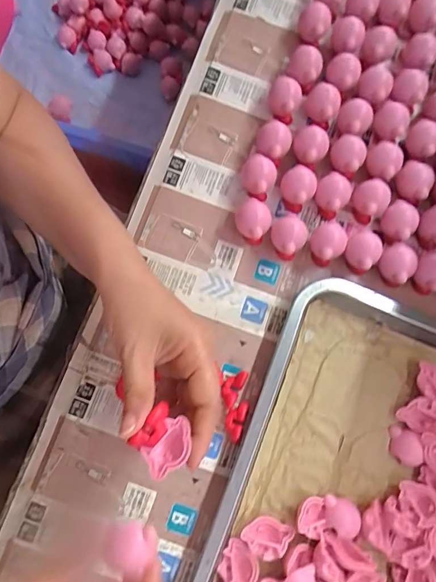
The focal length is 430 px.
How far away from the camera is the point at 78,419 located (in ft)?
1.079

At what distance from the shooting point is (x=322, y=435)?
34.4 centimetres

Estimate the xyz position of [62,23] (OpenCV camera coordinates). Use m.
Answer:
(-0.261, -0.445, 0.729)

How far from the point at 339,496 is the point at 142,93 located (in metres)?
0.646

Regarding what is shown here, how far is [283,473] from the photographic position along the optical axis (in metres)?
0.335

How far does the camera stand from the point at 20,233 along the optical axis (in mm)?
406

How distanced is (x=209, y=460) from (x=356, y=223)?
24.2 cm

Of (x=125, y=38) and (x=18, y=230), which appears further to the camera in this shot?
(x=125, y=38)

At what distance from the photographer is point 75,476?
1.044 ft

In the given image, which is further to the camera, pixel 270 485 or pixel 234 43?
pixel 234 43

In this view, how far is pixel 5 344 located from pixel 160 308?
179mm

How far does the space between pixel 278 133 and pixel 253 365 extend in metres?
0.196

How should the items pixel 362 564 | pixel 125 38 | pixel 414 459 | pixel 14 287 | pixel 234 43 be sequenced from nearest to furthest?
pixel 362 564, pixel 414 459, pixel 14 287, pixel 234 43, pixel 125 38

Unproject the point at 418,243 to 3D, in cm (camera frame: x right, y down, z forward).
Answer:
(17.6, -4.1, 38.8)

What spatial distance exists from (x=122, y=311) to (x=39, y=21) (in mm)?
714

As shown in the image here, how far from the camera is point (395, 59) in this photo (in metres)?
0.421

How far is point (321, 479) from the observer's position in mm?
336

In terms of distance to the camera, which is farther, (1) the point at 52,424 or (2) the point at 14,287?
(2) the point at 14,287

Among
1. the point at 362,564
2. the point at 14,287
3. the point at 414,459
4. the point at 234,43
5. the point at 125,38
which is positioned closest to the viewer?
the point at 362,564

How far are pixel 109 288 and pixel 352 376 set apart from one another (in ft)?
0.698

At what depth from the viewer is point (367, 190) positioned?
0.375 meters

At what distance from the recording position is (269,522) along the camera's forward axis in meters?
0.318

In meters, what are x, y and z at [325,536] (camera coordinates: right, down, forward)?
(0.080, 0.185, 0.315)
